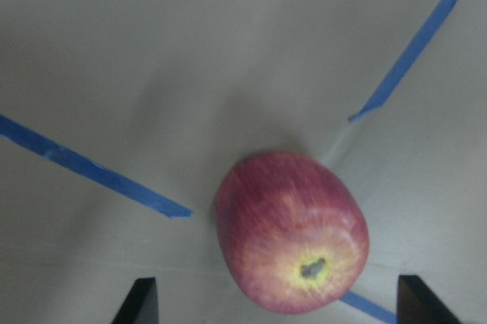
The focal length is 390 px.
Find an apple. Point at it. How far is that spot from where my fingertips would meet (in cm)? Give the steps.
Where the fingertips would meet: pixel (274, 284), depth ≈ 16.0 cm
Apple: pixel (293, 235), depth ≈ 18.6 cm
Forward = object depth - fingertip depth = 18.6 - 16.0 = 2.6 cm
Right of the fingertips ≈ 1.1 cm
Down from the fingertips ≈ -1.4 cm
Total distance = √(forward² + right² + down²) = √(2.6² + 1.1² + (-1.4)²) = 3.2 cm
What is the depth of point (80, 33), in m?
0.189
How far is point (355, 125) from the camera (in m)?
0.235
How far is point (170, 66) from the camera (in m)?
0.202
